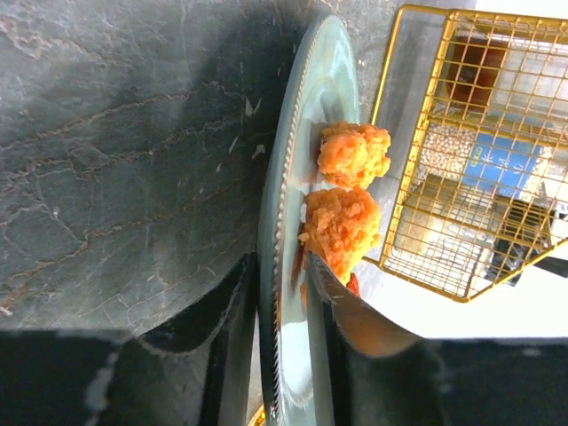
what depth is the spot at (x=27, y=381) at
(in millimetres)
About 32 mm.
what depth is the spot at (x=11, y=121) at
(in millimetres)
About 92 mm.
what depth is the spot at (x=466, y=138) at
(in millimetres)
About 331 mm.
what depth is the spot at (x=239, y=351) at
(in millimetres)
About 89 mm.
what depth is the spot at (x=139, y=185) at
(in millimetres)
About 133 mm.
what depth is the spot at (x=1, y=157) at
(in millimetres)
About 93 mm.
